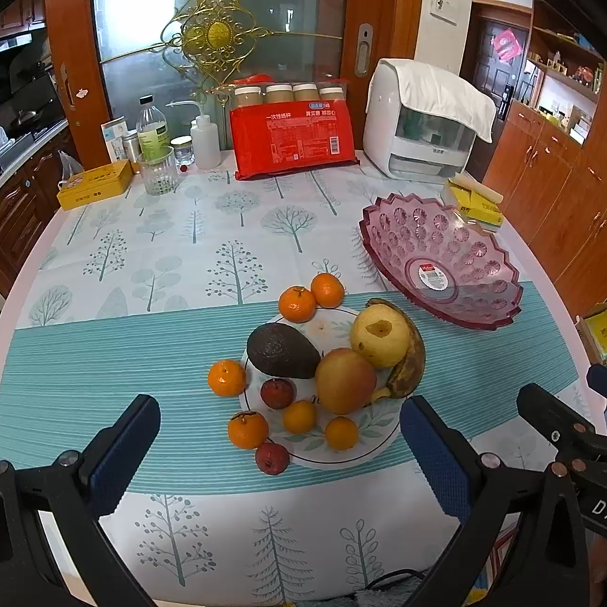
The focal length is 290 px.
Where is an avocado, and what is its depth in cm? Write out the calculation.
Position in the image: (281, 350)
Edges: (274, 376), (291, 326)
Size in pixels = √((291 − 274)² + (376 − 326)²) = 53 px
Real size ≈ 5.5 cm
Depth = focal length × real size / size in pixels = 290 × 5.5 / 53 = 30.1 cm
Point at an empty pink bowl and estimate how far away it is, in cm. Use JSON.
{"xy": [442, 262], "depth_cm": 42.9}
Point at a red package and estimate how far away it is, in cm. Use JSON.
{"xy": [295, 140], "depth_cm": 51.4}
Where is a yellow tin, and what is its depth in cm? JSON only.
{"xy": [94, 185], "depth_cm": 50.8}
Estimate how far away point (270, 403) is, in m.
0.285
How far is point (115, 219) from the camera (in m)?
0.490
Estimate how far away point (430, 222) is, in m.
0.436
